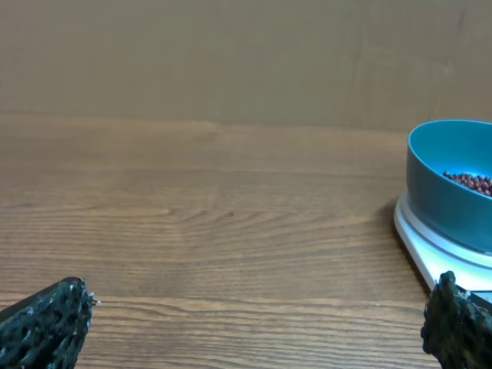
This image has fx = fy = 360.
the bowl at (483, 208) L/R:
Right
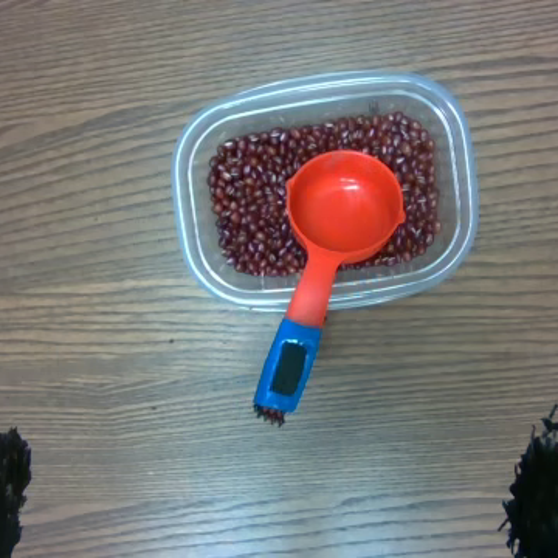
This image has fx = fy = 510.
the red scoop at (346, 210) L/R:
Right
